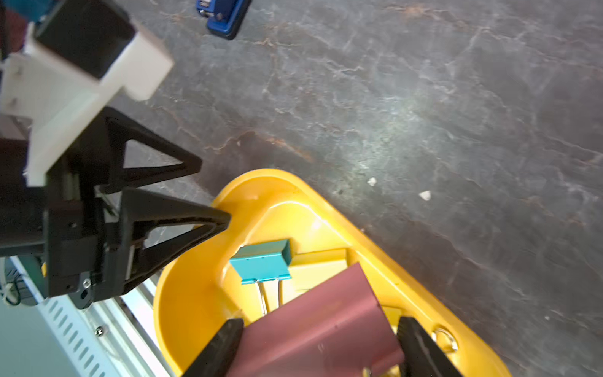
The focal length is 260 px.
<question>Estimate how far from the lens the pink binder clip seen at (x=314, y=344) is. Give it in inches. Return JSON.</question>
<answer>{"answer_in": 3.1}</answer>
<question>Point (x=595, y=312) closer than 4 in to the lens? Return JSON.</question>
<answer>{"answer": false}</answer>
<question>how far between point (x=58, y=197) and point (x=536, y=303)
Give it in inches. Return JSON.</question>
<answer>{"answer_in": 12.9}</answer>
<question>Let me know whether point (x=536, y=303) is farther from the camera than 20 in. Return JSON.</question>
<answer>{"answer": false}</answer>
<question>What's the range from the camera to point (x=282, y=181) (inches)? Return JSON.</question>
<answer>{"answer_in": 8.0}</answer>
